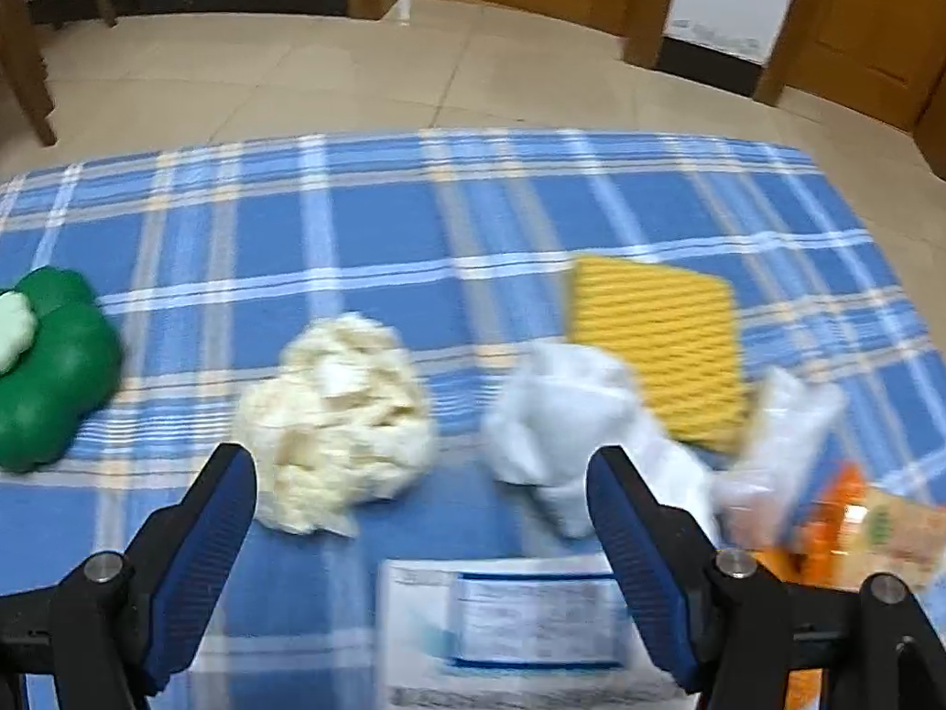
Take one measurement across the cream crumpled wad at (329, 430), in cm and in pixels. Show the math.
Physical size ≈ 5.3 cm
Endpoints: (275, 370), (390, 498)
Size in pixels = √((390 − 275)² + (498 − 370)²) = 172 px
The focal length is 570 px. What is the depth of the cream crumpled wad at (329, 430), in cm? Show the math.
Depth = focal length × physical size ÷ size in pixels = 570 × 5.3 ÷ 172 = 17.6 cm
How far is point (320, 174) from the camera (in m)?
0.290
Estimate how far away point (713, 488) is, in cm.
16.9
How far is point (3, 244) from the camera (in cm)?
25.4
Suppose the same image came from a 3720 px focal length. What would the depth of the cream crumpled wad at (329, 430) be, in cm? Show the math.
Depth = focal length × physical size ÷ size in pixels = 3720 × 5.3 ÷ 172 = 114.6 cm
